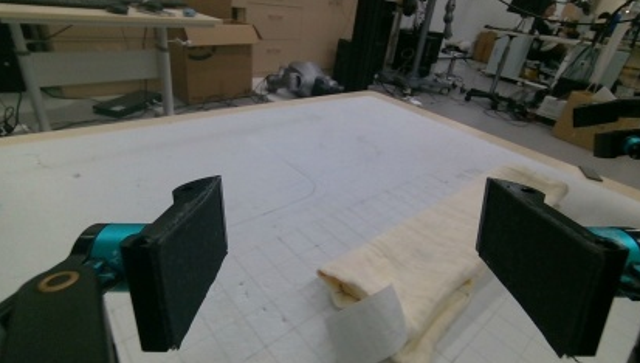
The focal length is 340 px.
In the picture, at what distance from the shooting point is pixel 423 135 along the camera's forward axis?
51.1cm

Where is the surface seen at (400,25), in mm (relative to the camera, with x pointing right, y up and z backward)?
(922, 1785, -3834)

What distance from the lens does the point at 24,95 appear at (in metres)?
2.135

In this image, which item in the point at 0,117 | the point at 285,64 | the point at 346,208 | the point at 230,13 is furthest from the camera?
the point at 285,64

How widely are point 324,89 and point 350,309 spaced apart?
2480mm

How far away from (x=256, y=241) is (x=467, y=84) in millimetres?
4034

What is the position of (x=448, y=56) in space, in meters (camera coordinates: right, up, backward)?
(1.501, 1.457, -3.909)

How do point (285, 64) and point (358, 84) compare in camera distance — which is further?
point (285, 64)

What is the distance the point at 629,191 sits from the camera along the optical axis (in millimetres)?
466

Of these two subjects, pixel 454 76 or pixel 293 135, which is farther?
pixel 454 76

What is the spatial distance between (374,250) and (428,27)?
3746mm

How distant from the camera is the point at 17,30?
1.323 meters

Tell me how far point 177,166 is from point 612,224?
0.460 m

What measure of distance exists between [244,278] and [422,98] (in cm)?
341.8

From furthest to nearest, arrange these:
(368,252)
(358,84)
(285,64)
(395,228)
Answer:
(285,64) → (358,84) → (395,228) → (368,252)

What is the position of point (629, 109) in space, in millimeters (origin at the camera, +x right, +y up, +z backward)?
(311, 72, -335)

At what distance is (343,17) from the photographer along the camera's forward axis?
10.869ft

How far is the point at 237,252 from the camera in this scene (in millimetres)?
247

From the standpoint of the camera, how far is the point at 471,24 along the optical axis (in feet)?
12.255

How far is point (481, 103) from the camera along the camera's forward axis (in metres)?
3.467

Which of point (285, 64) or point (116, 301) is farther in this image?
point (285, 64)

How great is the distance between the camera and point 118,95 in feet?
7.528

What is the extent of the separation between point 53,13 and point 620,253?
151.7cm
